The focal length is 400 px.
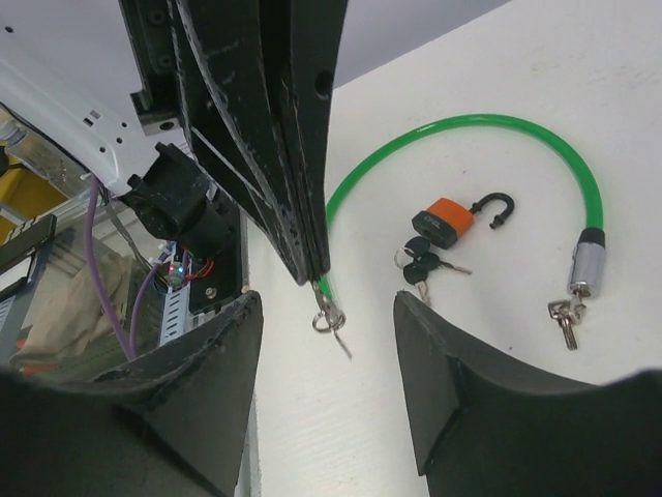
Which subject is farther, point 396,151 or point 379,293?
point 396,151

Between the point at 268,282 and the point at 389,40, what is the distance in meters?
0.479

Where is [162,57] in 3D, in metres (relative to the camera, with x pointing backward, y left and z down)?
(-0.134, 0.057, -0.065)

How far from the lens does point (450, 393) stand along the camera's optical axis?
3.12 inches

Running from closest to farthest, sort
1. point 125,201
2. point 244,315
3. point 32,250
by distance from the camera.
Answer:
point 244,315
point 125,201
point 32,250

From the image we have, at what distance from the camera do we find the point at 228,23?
0.110 meters

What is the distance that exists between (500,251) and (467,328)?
8.1cm

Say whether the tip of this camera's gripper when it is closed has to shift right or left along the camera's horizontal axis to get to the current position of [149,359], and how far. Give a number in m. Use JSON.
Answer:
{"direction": "left", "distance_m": 0.037}

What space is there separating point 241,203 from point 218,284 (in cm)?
32.5

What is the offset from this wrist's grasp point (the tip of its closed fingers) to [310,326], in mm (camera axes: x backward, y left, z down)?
(-253, 20, 58)

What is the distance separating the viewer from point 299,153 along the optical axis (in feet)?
0.477

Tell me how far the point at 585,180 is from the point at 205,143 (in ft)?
1.127

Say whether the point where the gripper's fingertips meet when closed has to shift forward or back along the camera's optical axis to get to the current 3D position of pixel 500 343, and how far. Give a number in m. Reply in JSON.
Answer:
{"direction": "forward", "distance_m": 0.170}

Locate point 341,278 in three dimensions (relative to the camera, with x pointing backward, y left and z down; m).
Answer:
(-0.422, -0.010, 0.028)

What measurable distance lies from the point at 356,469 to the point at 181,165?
341 mm

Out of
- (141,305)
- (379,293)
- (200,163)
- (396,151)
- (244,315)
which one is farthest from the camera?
(141,305)

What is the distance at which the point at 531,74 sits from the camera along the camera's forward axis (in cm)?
48.5

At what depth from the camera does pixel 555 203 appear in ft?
1.216

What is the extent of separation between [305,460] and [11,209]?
2.570 meters

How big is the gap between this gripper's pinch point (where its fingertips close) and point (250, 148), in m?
0.060

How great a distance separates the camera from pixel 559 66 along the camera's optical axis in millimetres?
473

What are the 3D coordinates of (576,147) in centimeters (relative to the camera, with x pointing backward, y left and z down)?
(-39.7, -24.3, -10.3)

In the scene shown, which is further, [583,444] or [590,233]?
[590,233]

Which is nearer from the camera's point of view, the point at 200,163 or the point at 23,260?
the point at 200,163

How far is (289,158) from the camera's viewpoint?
0.147 meters

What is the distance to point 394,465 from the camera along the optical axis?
0.300 meters

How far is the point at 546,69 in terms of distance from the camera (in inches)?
18.80
